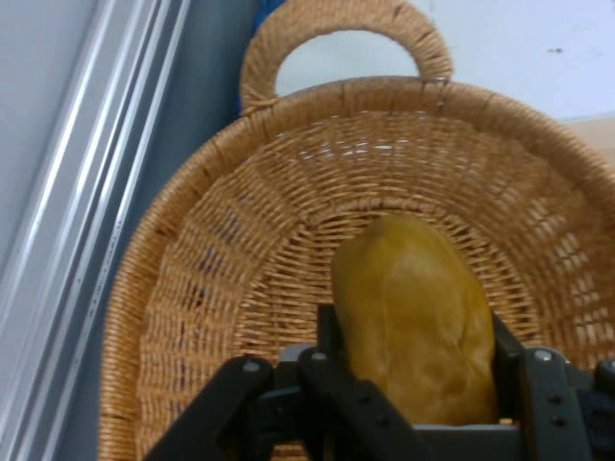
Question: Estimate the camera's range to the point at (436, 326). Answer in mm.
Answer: 144 millimetres.

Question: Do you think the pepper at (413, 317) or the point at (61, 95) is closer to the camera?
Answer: The pepper at (413, 317).

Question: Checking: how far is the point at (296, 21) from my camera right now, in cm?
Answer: 28.5 centimetres.

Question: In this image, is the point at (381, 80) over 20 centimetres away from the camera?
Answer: Yes.

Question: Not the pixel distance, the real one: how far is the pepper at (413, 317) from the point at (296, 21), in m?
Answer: 0.190 metres.

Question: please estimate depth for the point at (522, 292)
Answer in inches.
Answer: 12.9 inches.

